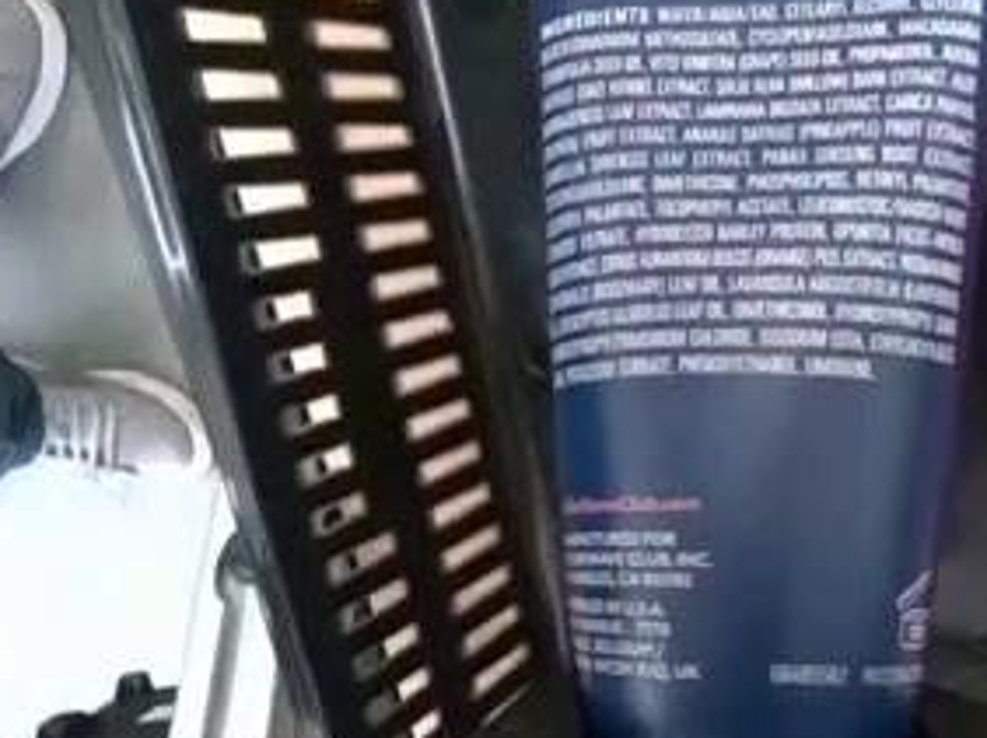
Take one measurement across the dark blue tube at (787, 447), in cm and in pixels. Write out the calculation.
Actual span ≈ 3.2 cm
Opposite edges: (554, 447), (953, 447)
Span in the image = 953 - 554 = 399 px
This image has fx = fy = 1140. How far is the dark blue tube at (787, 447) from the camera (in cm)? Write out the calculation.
Distance from the camera = focal length · actual span / span in the image = 1140 · 3.2 / 399 = 9.1 cm
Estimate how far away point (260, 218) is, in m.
0.143
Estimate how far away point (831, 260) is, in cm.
8.7
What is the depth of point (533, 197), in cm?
16.8
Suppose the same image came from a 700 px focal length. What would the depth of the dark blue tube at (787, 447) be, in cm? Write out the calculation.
Distance from the camera = focal length · actual span / span in the image = 700 · 3.2 / 399 = 5.6 cm
